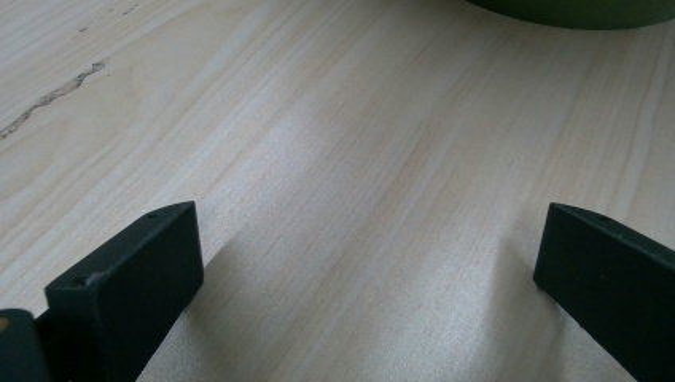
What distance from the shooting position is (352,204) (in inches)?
4.21

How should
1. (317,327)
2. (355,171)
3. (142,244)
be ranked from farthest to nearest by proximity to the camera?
1. (355,171)
2. (317,327)
3. (142,244)

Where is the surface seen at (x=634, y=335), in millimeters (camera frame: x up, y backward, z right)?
(-26, -63, 55)

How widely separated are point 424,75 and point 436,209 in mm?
56

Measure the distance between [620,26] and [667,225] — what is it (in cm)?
8.5

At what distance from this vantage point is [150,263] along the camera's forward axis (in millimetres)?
63

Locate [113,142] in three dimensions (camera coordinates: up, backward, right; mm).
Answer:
(16, -117, -76)

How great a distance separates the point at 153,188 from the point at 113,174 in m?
0.015

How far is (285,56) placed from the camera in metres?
0.136

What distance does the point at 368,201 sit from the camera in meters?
0.107

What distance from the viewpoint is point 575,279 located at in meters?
0.075

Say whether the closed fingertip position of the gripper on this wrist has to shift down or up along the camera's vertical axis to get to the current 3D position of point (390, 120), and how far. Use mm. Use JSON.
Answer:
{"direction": "up", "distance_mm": 31}

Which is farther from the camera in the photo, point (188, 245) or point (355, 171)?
point (355, 171)

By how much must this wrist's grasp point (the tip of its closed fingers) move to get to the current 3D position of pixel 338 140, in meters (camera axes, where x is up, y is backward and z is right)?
(0.024, -0.005, -0.010)

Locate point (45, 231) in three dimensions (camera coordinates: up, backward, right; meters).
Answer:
(-0.012, -0.103, -0.087)

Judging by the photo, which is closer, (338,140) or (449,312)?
(449,312)

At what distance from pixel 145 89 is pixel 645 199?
17.5 cm

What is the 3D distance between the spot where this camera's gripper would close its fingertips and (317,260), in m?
0.025

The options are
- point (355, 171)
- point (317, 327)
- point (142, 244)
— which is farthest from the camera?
point (355, 171)

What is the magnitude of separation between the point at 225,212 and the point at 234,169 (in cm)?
1.5

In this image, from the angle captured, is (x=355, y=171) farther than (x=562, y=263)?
Yes

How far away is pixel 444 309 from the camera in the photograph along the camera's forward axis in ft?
0.305

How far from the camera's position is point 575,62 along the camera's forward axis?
13.5 centimetres

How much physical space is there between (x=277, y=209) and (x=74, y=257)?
0.060 metres

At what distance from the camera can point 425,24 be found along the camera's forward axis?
0.144m

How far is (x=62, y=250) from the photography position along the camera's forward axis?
0.328 ft

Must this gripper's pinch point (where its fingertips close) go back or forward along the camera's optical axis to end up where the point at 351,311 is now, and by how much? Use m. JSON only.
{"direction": "back", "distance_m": 0.020}
